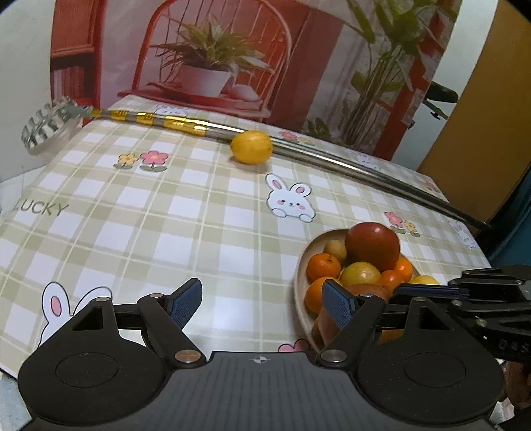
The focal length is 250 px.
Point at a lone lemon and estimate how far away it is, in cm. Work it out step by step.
Pixel: (251, 147)
Edge pixels: (229, 147), (272, 147)
Size in the image = 272 - 229 = 43 px
Real size ≈ 6.4 cm
Depth = focal length × real size / size in the image = 250 × 6.4 / 43 = 37.2 cm
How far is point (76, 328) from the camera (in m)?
0.064
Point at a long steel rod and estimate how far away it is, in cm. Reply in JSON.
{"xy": [348, 166], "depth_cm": 44.2}
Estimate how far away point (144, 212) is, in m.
0.257
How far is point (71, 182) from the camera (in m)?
0.252
